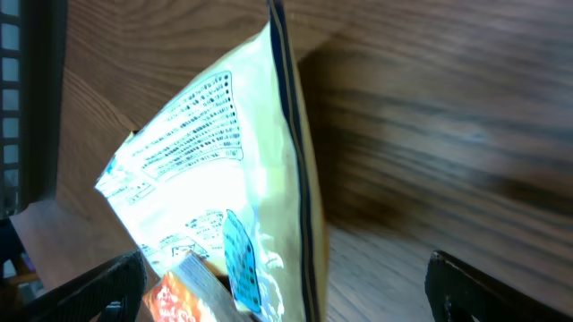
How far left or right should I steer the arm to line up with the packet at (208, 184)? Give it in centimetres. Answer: left: 3.9
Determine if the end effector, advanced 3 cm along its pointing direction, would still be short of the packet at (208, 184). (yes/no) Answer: Yes.
